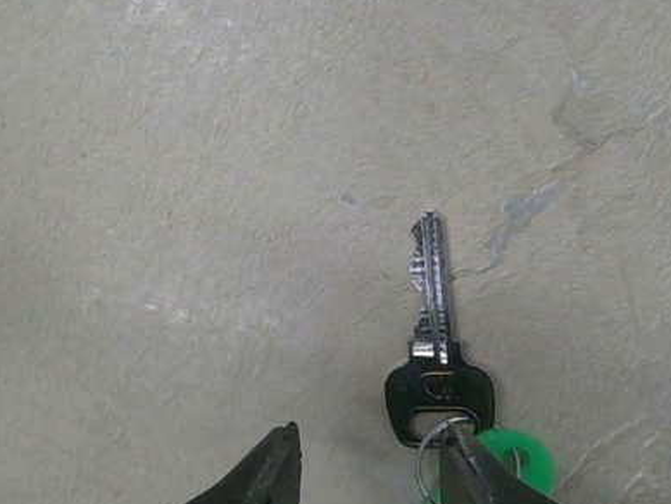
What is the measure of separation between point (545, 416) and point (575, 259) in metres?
0.035

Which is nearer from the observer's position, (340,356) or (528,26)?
(528,26)

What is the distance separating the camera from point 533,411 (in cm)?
16.1

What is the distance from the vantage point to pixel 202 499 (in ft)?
0.322

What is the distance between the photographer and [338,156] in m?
0.161

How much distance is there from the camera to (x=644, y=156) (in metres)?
0.147

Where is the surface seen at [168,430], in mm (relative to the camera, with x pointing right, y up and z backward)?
(-41, -44, -183)

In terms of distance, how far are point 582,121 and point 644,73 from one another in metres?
0.015

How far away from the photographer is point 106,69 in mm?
170

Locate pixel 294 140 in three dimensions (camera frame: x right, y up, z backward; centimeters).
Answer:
(-0.9, 2.4, -16.3)

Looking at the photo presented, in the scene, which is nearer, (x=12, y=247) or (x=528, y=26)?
(x=528, y=26)

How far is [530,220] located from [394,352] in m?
0.042

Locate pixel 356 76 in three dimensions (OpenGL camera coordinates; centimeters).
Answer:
(0.5, 3.6, -15.8)

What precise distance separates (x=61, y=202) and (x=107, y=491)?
73 mm

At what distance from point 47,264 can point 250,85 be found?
0.219 ft

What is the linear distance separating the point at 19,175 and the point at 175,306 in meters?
0.048

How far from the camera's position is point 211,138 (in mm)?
167

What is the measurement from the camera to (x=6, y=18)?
0.174 m

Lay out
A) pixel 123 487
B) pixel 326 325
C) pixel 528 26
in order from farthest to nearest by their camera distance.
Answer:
pixel 123 487 → pixel 326 325 → pixel 528 26

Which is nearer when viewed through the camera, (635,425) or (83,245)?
(635,425)

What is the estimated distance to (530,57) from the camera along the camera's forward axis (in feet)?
0.488

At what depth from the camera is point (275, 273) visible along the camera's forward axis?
0.169 meters

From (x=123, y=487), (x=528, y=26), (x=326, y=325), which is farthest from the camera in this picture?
(x=123, y=487)
